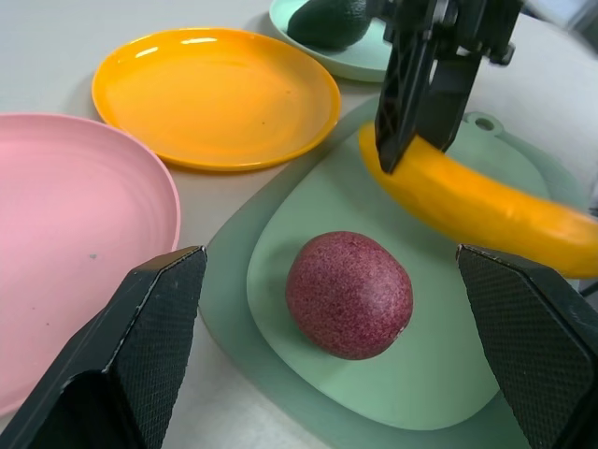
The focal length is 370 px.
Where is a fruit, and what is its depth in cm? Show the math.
Position in the image: (349, 296)
Edge pixels: (299, 254), (397, 336)
Apparent size = √((397 − 299)² + (336 − 254)²) = 128 px
True size ≈ 5.6 cm
Depth = focal length × true size / apparent size = 370 × 5.6 / 128 = 16.2 cm
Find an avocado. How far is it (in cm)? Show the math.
Position in the image: (324, 23)
Edge pixels: (289, 25), (369, 25)
Apparent size = 369 − 289 = 80 px
True size ≈ 8.4 cm
Depth = focal length × true size / apparent size = 370 × 8.4 / 80 = 38.9 cm
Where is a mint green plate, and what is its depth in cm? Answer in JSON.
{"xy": [339, 63], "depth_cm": 34.3}
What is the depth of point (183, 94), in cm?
30.8
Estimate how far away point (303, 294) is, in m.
0.163
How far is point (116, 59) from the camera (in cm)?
29.9
